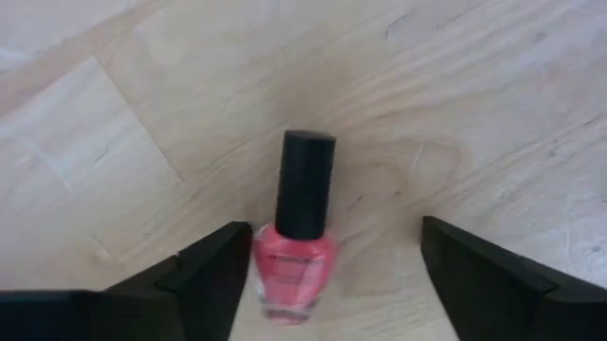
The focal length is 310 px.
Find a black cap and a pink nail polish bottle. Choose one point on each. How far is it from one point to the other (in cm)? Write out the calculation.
Black cap: at (305, 185), depth ≈ 8.4 cm
Pink nail polish bottle: at (295, 270), depth ≈ 8.9 cm
Difference in the image plane ≈ 2.5 cm
Depth difference = 8.9 − 8.4 = 0.5 cm
Straight-line distance = √(difference in the image plane² + depth difference²) = √(2.5² + 0.5²) = 2.5 cm
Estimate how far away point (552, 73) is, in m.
0.081
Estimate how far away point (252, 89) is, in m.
0.084
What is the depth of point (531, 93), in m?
0.083
